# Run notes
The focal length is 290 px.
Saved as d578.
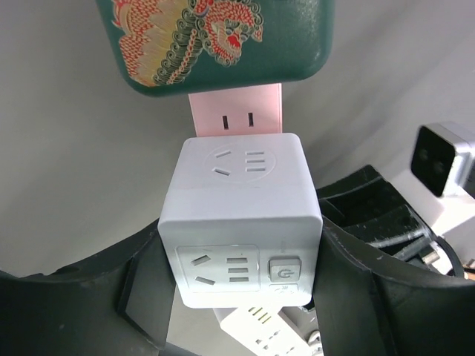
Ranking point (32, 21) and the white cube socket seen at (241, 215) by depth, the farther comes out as point (32, 21).
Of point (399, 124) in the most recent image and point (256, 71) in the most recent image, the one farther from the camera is point (399, 124) in the most recent image.
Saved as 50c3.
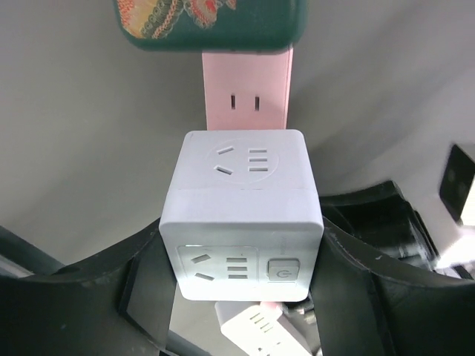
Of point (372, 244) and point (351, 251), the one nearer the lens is point (351, 251).
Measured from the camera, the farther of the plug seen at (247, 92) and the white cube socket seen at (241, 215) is the plug.
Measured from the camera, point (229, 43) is 102 millimetres away.
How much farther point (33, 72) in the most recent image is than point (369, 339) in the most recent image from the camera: 109 millimetres.
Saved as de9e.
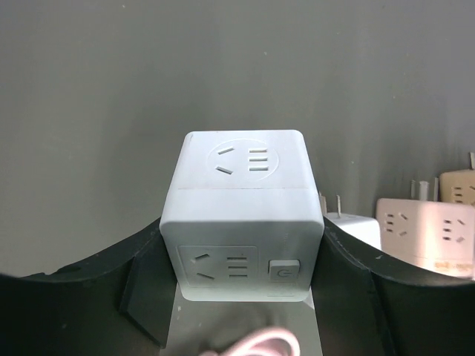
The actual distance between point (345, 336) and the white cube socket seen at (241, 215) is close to 50 millimetres.
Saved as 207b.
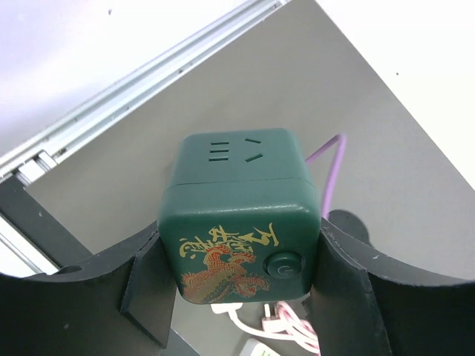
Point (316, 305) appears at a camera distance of 120 millimetres.
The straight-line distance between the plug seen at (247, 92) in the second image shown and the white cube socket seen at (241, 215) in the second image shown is 88 millimetres.
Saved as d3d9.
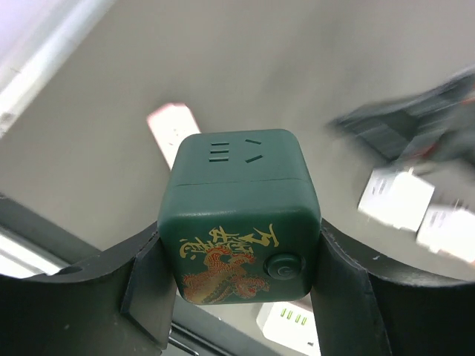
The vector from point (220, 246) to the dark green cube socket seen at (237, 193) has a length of 20 millimetres.
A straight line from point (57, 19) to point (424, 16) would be 507 millimetres long.
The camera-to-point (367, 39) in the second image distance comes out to 225 millimetres.
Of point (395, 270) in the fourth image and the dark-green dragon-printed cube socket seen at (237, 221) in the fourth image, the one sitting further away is the dark-green dragon-printed cube socket seen at (237, 221) in the fourth image.
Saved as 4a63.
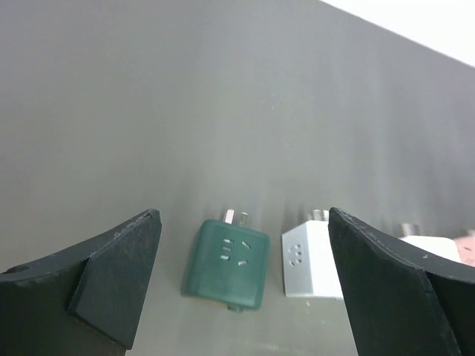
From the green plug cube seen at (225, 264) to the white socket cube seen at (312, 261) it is 72 millimetres.
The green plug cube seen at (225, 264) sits 214 millimetres from the camera.
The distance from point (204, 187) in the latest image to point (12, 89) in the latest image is 207 millimetres.
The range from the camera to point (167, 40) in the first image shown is 96 millimetres.
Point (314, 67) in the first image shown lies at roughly 102 millimetres from the camera.
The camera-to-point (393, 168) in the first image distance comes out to 329 millimetres.
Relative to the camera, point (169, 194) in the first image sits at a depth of 115 millimetres.
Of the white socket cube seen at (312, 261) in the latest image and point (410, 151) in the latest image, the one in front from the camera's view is the white socket cube seen at (312, 261) in the latest image.
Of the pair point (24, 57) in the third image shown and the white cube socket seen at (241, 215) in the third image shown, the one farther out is point (24, 57) in the third image shown.
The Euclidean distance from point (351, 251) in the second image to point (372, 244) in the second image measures 91 millimetres.
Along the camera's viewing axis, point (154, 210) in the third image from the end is 431 millimetres out.
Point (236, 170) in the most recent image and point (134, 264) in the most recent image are 205 millimetres apart.
